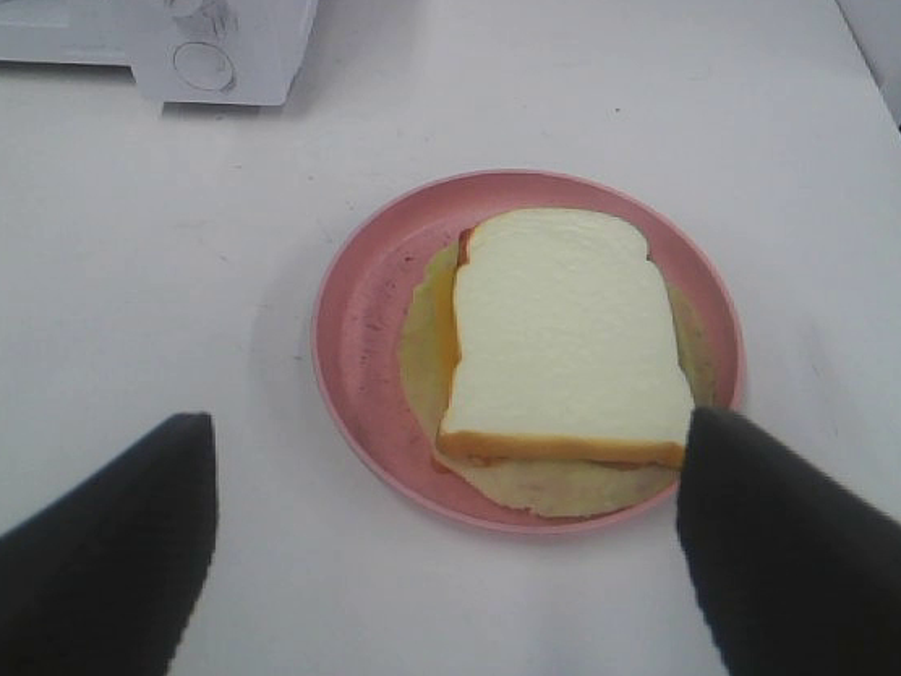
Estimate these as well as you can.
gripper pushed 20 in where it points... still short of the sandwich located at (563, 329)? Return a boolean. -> False
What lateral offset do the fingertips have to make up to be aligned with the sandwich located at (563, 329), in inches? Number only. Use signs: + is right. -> +2.2
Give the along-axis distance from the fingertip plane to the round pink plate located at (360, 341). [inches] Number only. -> 10.7
